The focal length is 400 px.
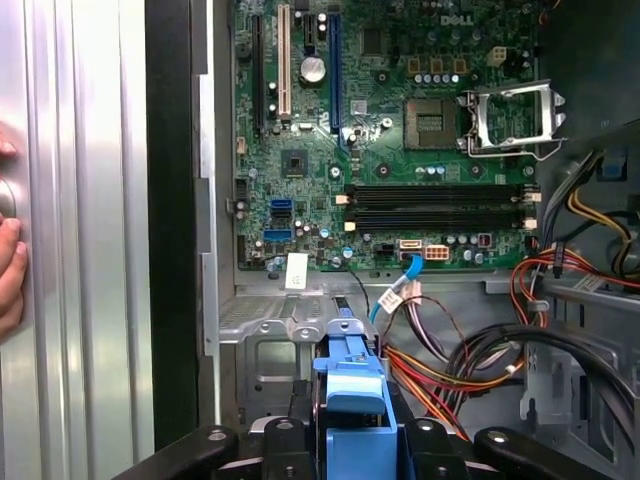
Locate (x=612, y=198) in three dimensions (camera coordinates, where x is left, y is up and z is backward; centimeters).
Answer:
(-24.8, 4.0, -33.1)

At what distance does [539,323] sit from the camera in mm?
300

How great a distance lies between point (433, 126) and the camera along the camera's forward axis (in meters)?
0.320

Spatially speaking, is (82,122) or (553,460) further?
(82,122)

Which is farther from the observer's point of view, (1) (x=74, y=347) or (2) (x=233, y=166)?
(1) (x=74, y=347)

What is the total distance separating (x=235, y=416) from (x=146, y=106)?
248mm

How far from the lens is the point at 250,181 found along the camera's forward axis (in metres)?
0.317

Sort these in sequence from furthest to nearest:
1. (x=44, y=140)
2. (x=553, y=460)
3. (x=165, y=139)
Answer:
(x=44, y=140) → (x=165, y=139) → (x=553, y=460)

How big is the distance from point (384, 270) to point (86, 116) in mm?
285

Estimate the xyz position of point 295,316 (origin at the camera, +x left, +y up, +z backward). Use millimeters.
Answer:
(13, -38, -210)

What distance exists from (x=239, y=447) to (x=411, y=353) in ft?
0.818

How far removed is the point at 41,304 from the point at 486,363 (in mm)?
377

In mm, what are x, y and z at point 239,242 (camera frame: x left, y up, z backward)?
(64, 2, -314)

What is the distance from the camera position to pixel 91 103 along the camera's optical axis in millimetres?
334

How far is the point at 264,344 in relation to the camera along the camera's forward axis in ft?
1.107

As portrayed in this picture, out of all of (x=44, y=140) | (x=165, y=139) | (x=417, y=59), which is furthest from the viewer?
(x=44, y=140)

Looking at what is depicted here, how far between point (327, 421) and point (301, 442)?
0.071 feet

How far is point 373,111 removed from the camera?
1.047 ft

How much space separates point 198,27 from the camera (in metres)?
0.166

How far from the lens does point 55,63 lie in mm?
333

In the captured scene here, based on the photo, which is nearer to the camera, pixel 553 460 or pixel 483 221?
pixel 553 460

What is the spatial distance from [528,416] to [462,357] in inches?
2.51

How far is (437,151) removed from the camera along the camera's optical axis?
320mm
